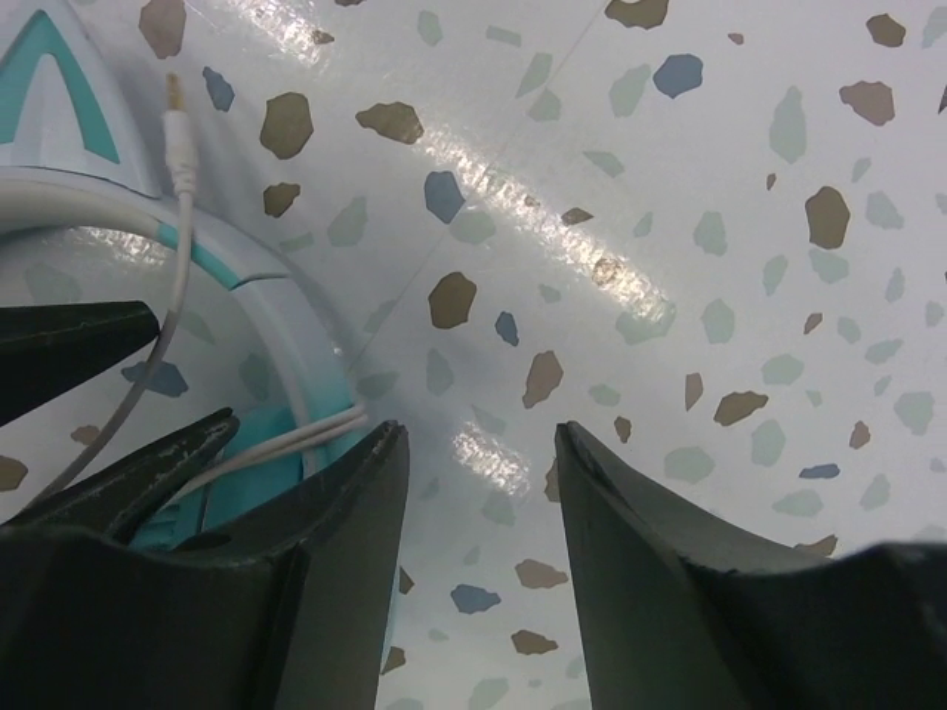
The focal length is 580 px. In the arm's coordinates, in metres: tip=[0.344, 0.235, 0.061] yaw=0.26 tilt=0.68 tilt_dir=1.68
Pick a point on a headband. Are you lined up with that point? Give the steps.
Headband: at (253, 250)
Going straight down, the gripper lands at: (463, 388)
Error right in the picture ≈ -0.057 m
Error up in the picture ≈ 0.046 m
Picture right, in the arm's axes = (cos(yaw), sin(yaw)) = (cos(0.26), sin(0.26)) = (0.966, 0.257)
Picture up, in the arm's axes = (-sin(yaw), cos(yaw)) = (-0.257, 0.966)
Move = error right × picture right + error up × picture up = -0.057 × (0.966, 0.257) + 0.046 × (-0.257, 0.966) = (-0.067, 0.030) m
New position = tip + move = (0.344, 0.235) + (-0.067, 0.030) = (0.277, 0.265) m
Distance to move = √((-0.067)² + 0.030²) = 0.073 m
Lined up (within 0.02 m)? 0.073 ≥ 0.02, so no
